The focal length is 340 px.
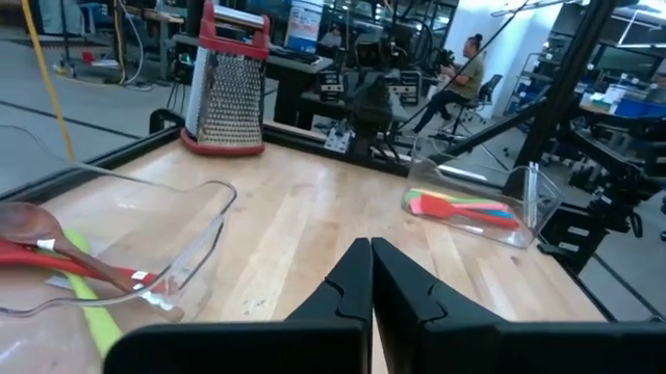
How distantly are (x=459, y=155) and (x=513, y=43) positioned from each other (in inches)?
192.66

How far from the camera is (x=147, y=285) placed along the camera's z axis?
273 mm

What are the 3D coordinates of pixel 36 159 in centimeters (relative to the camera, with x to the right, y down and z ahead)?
(-189.4, -19.7, 211.1)

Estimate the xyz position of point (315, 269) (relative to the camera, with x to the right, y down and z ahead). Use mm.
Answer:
(-24, 93, 398)

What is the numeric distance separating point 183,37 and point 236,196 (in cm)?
78.3

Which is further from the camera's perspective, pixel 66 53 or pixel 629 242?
pixel 66 53

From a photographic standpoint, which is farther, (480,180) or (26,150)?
(26,150)

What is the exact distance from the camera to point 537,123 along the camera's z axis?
69.4cm

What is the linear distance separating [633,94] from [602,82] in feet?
2.853

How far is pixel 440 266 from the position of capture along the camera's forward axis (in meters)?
0.464

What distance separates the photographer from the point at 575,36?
63.4cm

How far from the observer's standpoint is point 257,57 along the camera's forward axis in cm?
59.4

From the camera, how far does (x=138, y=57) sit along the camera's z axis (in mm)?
4299

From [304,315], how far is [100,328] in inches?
10.73

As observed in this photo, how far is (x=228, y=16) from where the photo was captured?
563mm

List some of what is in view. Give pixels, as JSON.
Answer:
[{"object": "person", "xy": [464, 72]}]

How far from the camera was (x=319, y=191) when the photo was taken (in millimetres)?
590

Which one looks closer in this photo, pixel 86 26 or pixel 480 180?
pixel 480 180
